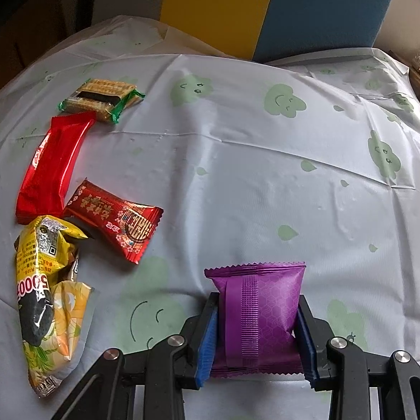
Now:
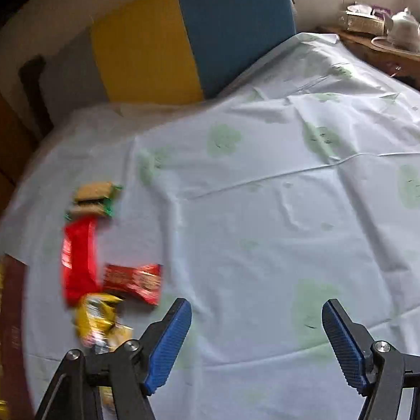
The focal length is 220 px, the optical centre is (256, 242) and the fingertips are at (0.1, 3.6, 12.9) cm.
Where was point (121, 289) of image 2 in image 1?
[92, 222]
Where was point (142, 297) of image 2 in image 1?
[120, 247]
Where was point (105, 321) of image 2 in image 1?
[54, 261]
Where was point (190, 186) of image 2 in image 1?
[231, 130]
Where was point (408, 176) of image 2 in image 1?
out of view
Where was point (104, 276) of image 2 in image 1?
[75, 195]
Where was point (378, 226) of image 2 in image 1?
[414, 268]
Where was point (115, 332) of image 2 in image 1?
[65, 287]
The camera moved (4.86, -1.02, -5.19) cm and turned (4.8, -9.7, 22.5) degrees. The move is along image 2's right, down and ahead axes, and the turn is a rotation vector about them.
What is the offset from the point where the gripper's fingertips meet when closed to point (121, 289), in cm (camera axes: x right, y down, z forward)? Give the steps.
Same point in image 1: (92, 222)
Lens distortion: large, but it has little effect on this depth
Corrected for the turn = (92, 222) rotated by (-4.8, 9.7, -22.5) degrees = (150, 293)
Disparity in x = 150 - 121 = 29 px
Pixels from centre = 150 - 256 = -106 px
Depth = (focal length * move right - pixels from centre * move ahead) / disparity = (220 * 4.86 - (-106) * (-5.19)) / 29 = (1069.2 - 550.14) / 29 = 519.06 / 29 = 17.9 cm
Right of the camera ~ -12.9 cm
Down from the camera ~ 4.5 cm
From the fingertips = (right, down, depth) - fingertips = (-12.9, 4.5, 17.9) - (0.1, 3.6, 12.9) = (-13.0, 0.9, 5.0) cm
Between the fingers? no
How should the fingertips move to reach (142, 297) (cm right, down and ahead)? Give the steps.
Same point in image 1: (120, 247)
Lens distortion: large, but it has little effect on this depth
Corrected for the turn = (120, 247) rotated by (-4.8, 9.7, -22.5) degrees = (179, 305)
Disparity in x = 179 - 142 = 37 px
Pixels from centre = 179 - 256 = -77 px
Depth = (focal length * move right - pixels from centre * move ahead) / disparity = (220 * 4.86 - (-77) * (-5.19)) / 37 = (1069.2 - 399.63) / 37 = 669.57 / 37 = 18.1 cm
Right of the camera ~ -10.5 cm
Down from the camera ~ 5.1 cm
From the fingertips = (right, down, depth) - fingertips = (-10.5, 5.1, 18.1) - (0.1, 3.6, 12.9) = (-10.6, 1.5, 5.2) cm
Between the fingers? no
